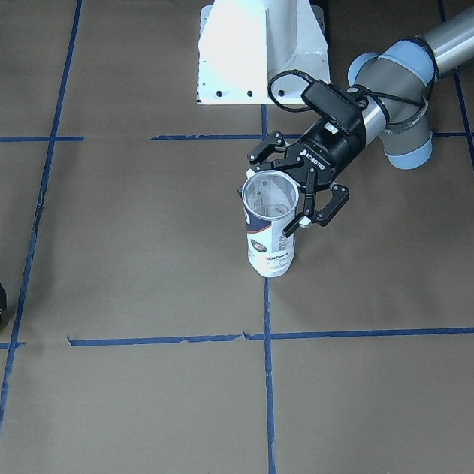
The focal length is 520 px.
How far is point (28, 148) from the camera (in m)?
0.962
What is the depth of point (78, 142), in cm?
97.1
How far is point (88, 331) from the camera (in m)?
0.824
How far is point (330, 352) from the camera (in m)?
0.826
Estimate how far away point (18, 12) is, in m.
1.096
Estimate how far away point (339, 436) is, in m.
0.779
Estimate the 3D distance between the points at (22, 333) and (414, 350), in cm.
62.3
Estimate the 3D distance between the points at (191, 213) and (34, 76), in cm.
45.4
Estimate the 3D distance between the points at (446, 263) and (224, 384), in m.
0.432
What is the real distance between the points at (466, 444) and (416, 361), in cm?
14.2
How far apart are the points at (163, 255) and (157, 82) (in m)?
0.390
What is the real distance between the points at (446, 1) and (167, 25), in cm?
62.5
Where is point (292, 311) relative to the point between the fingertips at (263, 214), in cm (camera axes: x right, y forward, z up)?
3.8, 13.4, -14.3
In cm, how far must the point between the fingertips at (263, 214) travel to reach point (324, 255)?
21.0
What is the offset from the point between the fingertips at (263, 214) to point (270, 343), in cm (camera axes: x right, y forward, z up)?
0.2, 11.3, -19.3
